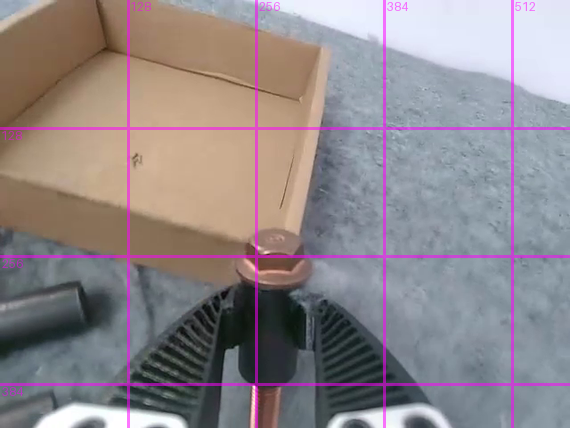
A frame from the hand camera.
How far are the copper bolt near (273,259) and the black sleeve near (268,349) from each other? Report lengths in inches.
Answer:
1.0in.
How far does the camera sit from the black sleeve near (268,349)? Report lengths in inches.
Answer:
4.5in.
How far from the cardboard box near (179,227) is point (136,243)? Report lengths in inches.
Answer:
1.0in.
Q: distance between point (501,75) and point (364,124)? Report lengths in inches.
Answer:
7.1in.
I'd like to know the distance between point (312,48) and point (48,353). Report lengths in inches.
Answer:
8.3in.
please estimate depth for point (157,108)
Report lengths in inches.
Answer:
9.3in.
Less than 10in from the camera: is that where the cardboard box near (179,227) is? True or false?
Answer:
True.
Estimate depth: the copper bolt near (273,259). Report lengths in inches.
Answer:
4.4in.
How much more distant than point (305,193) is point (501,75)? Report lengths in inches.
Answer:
8.1in.
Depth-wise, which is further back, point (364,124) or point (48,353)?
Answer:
Point (364,124).
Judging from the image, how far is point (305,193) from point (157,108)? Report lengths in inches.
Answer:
5.0in.
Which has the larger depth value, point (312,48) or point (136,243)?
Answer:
Point (312,48).
